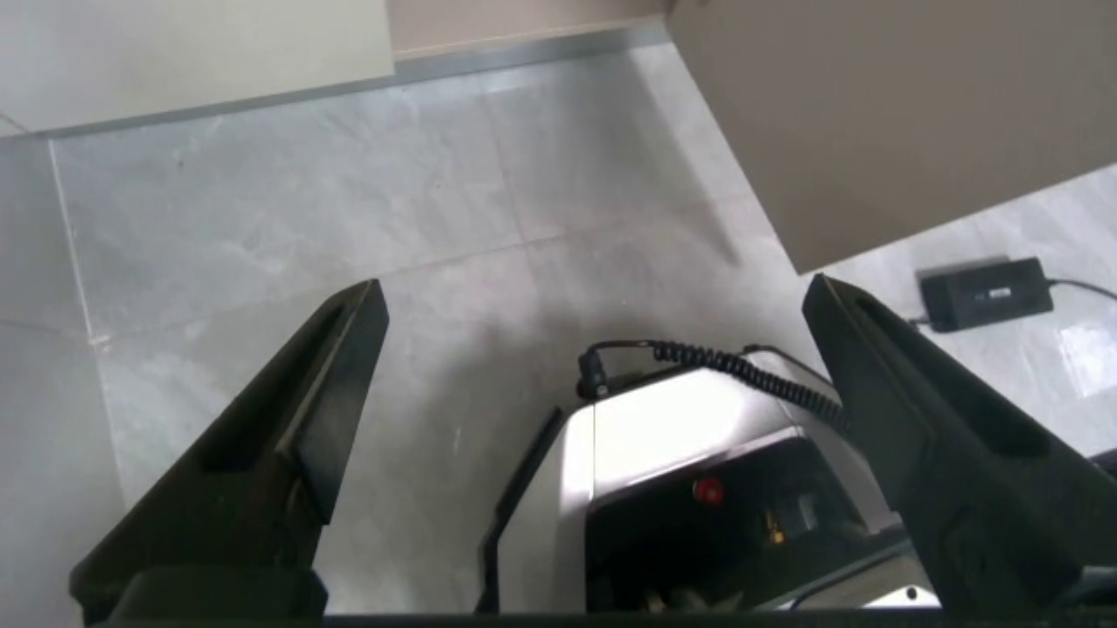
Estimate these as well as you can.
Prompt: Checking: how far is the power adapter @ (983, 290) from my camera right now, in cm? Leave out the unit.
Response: 87.2

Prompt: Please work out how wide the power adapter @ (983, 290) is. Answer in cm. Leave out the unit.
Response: 8.9

